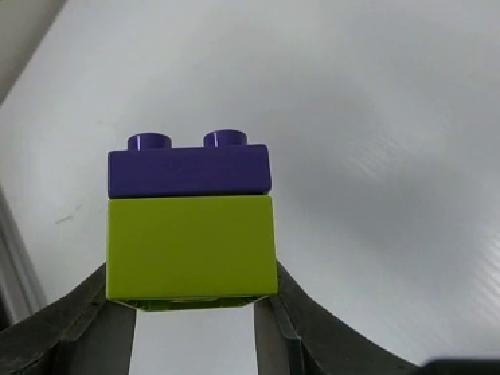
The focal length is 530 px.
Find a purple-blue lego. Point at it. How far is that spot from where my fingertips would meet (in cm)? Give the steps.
Where the fingertips would meet: at (195, 264), depth ~ 14.9 cm
Purple-blue lego: at (223, 167), depth ~ 10.4 cm
Forward = object depth - fingertip depth = 10.4 - 14.9 = -4.5 cm
Right of the fingertips ~ 0.7 cm
Down from the fingertips ~ -2.5 cm
Straight-line distance = sqrt(forward**2 + right**2 + down**2) = sqrt((-4.5)**2 + 0.7**2 + (-2.5)**2) = 5.2 cm
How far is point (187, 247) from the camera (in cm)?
9.9
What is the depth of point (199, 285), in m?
0.098
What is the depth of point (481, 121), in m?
0.303
